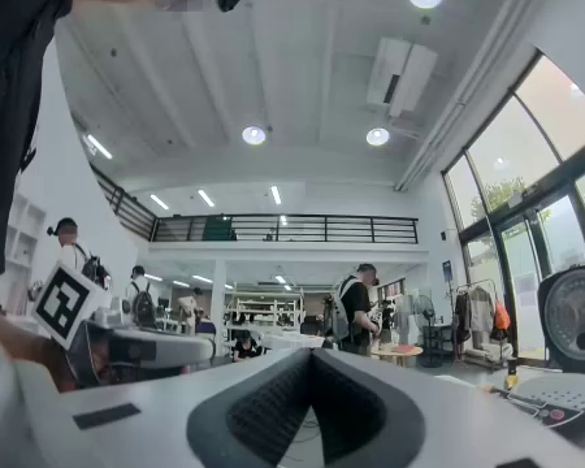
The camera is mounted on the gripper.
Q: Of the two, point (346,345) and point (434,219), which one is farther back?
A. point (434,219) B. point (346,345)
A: A
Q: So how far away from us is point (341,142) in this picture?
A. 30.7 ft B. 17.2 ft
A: B
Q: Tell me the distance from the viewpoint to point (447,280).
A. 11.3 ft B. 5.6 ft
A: A
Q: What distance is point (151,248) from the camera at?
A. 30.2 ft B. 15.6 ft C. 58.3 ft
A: B
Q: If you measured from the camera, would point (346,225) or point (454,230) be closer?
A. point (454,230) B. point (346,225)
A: A
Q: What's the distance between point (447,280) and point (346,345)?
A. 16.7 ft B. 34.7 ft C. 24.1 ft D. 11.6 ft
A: D
